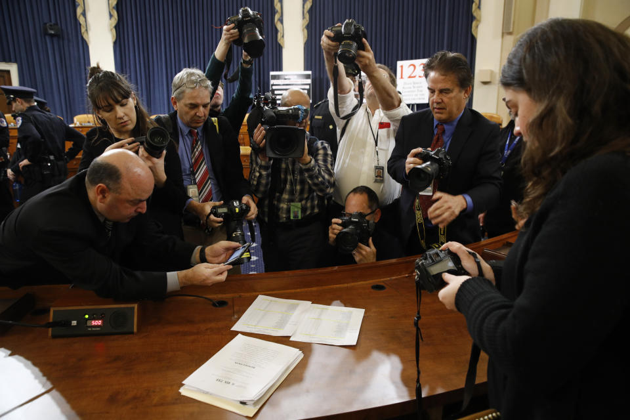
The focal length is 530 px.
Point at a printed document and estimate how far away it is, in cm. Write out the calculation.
Pixel: (244, 369)
Opposite edges: (185, 386), (302, 354)
Size in the image = √((302 - 185)² + (386 - 354)²) = 121 px
True size ≈ 27.7 cm
Depth = focal length · true size / size in the image = 530 · 27.7 / 121 = 121.3 cm
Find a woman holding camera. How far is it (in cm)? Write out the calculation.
Pixel: (122, 135)
Opposite edges: (89, 71), (182, 237)
Size in the image = √((182 - 89)² + (237 - 71)²) = 190 px
True size ≈ 66.6 cm
Depth = focal length · true size / size in the image = 530 · 66.6 / 190 = 185.8 cm
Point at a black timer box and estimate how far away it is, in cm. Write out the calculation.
Pixel: (95, 320)
Opposite edges: (50, 320), (137, 317)
Size in the image = √((137 - 50)² + (320 - 317)²) = 87 px
True size ≈ 22.2 cm
Depth = focal length · true size / size in the image = 530 · 22.2 / 87 = 135.2 cm
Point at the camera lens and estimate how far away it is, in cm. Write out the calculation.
Pixel: (285, 142)
Opposite edges: (266, 143), (303, 140)
Size in the image = √((303 - 266)² + (143 - 140)²) = 37 px
True size ≈ 13.6 cm
Depth = focal length · true size / size in the image = 530 · 13.6 / 37 = 194.8 cm
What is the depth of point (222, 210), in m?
1.82
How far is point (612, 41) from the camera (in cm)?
89.2
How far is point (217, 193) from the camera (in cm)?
211.4
